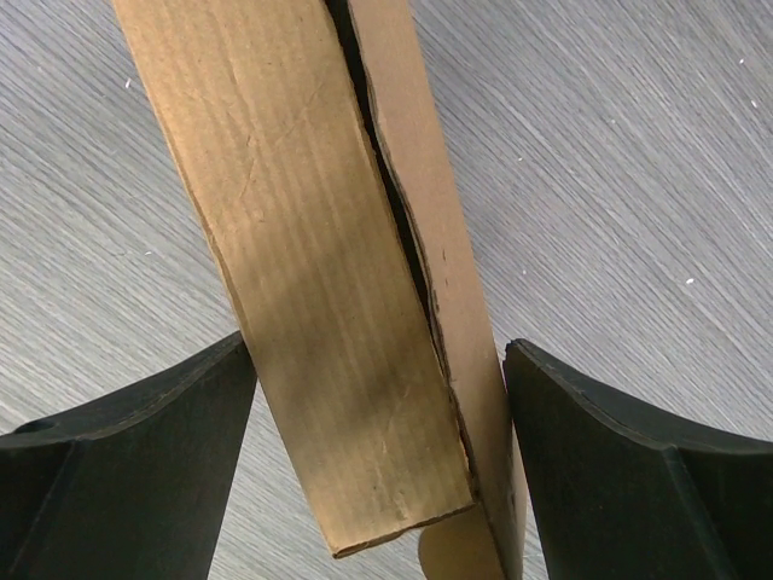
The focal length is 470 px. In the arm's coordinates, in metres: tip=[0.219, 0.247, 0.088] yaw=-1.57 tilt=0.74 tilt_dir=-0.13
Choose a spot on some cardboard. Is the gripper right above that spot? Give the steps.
Cardboard: at (320, 190)
Going straight down, the gripper lands at: (379, 346)
Error right in the image ~ -0.018 m
Error up in the image ~ 0.047 m
Image right, in the arm's axes = (cos(yaw), sin(yaw)) = (cos(-1.57), sin(-1.57)) = (0.001, -1.000)
Image up, in the arm's axes = (-sin(yaw), cos(yaw)) = (1.000, 0.001)
Move = error right * image right + error up * image up = -0.018 * (0.001, -1.000) + 0.047 * (1.000, 0.001) = (0.047, 0.018) m
Target = tip + move = (0.219, 0.247) + (0.047, 0.018) = (0.266, 0.265) m
Length of the move = sqrt(0.047**2 + 0.018**2) = 0.050 m
Lined up (within 0.02 m)? 0.050 >= 0.02, so no
